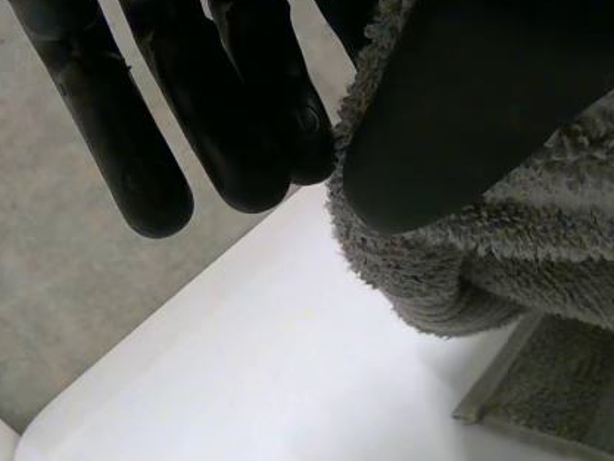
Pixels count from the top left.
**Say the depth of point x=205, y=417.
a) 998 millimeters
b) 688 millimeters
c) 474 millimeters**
c) 474 millimeters

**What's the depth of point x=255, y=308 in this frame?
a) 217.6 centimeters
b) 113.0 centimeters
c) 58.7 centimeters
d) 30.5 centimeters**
c) 58.7 centimeters

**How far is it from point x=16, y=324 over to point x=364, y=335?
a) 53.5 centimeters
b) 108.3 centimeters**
a) 53.5 centimeters

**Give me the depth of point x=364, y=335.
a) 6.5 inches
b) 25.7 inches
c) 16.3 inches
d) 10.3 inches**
c) 16.3 inches

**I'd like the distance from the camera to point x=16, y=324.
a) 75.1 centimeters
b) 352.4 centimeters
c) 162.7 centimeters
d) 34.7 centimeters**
a) 75.1 centimeters

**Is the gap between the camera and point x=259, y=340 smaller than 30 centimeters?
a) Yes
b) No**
b) No

